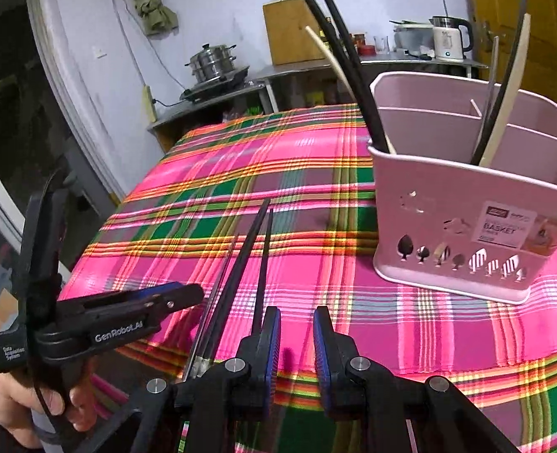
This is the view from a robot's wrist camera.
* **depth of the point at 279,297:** 8 inches
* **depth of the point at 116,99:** 42 inches
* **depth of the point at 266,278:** 9 inches
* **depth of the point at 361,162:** 13 inches
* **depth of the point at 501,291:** 5 inches
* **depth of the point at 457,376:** 5 inches
